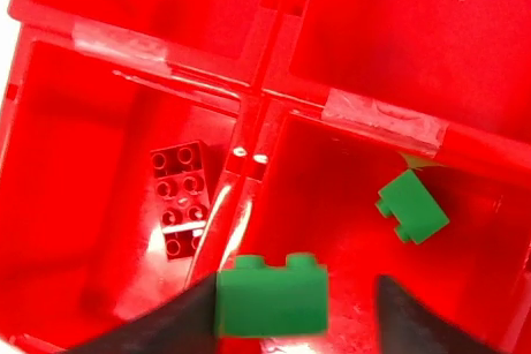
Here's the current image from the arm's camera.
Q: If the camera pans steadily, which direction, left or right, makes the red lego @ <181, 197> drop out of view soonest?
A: right
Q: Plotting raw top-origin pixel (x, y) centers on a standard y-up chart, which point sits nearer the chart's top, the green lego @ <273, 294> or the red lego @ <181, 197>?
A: the green lego
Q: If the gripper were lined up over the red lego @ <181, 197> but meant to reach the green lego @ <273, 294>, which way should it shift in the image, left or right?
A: right
